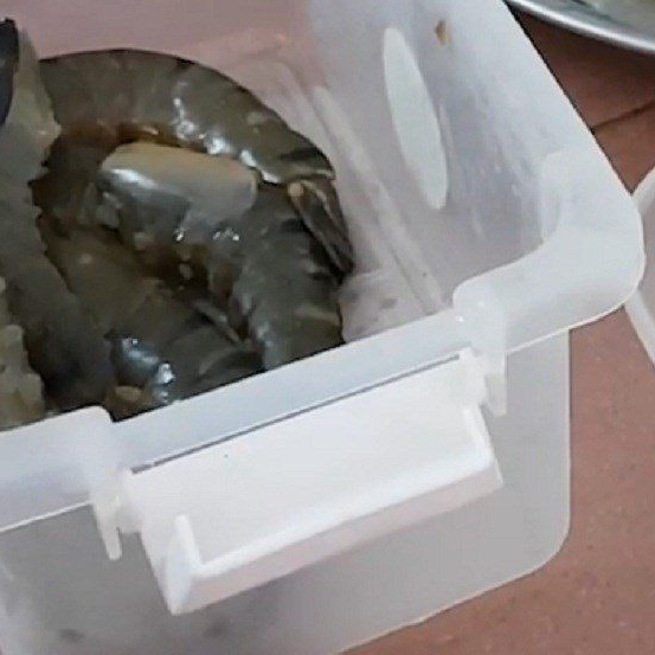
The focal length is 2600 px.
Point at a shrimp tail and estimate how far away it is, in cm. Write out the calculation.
Pixel: (323, 219)
Endpoints: (302, 178), (350, 271)
Size in pixels = sqrt((350 - 302)**2 + (271 - 178)**2) = 105 px
Physical size ~ 2.9 cm
Distance = focal length * physical size / size in pixels = 2600 * 2.9 / 105 = 71.8 cm
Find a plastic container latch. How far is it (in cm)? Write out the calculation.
Pixel: (307, 485)
Endpoints: (115, 556), (485, 424)
Size in pixels = sqrt((485 - 115)**2 + (556 - 424)**2) = 393 px
Physical size ~ 8.4 cm
Distance = focal length * physical size / size in pixels = 2600 * 8.4 / 393 = 55.6 cm
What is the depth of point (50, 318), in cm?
66.3
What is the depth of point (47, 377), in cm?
65.4
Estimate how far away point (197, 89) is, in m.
0.733
